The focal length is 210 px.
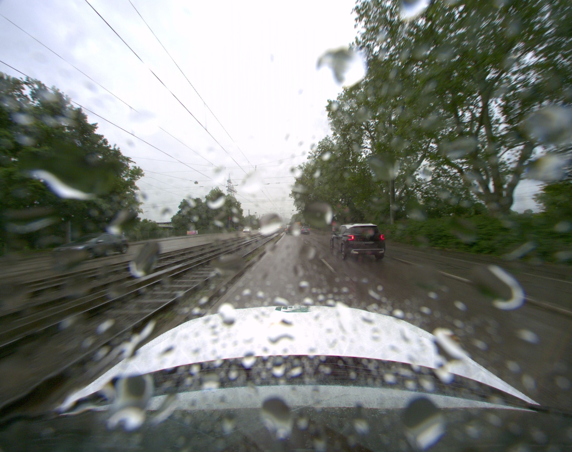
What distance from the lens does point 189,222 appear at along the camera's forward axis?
211 ft

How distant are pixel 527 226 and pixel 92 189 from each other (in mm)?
33329

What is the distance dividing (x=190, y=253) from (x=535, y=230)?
57.1ft

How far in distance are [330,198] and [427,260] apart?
169 ft

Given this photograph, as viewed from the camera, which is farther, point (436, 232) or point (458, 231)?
point (436, 232)

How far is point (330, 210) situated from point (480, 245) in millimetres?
49711

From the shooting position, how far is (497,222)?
9.15 metres

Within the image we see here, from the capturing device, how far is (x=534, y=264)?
275 inches

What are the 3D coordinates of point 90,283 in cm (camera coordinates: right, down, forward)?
(-686, 199, 737)

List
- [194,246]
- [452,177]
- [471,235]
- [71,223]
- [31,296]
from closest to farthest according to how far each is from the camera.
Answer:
1. [31,296]
2. [471,235]
3. [194,246]
4. [452,177]
5. [71,223]

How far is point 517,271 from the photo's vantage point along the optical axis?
6.05 meters

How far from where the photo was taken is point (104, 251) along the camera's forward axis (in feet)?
45.7

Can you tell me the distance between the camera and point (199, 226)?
61.5m

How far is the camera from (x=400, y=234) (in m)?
16.2

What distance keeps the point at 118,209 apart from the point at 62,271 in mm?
18632

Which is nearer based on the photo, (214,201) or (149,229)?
(149,229)

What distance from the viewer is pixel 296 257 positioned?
10360 millimetres

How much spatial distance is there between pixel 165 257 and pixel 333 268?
1089 centimetres

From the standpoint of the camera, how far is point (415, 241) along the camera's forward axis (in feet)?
46.5

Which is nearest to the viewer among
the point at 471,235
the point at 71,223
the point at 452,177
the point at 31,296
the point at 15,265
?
the point at 31,296

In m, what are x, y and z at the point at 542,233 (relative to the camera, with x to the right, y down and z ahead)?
(8.66, 0.31, 7.32)

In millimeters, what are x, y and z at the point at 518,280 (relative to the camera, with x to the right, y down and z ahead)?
(5624, 1360, 5260)

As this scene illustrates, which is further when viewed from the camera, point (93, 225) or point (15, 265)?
point (93, 225)
